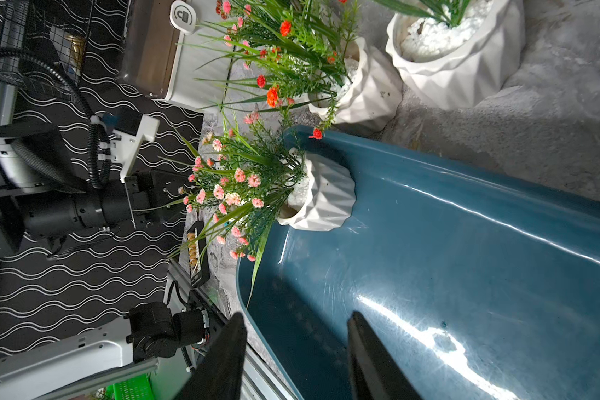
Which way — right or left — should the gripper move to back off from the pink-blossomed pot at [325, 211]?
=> left
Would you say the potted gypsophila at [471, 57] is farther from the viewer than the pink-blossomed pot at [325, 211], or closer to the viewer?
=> closer
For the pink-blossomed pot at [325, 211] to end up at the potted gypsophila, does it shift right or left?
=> right
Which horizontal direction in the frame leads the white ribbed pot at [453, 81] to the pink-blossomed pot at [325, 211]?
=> left
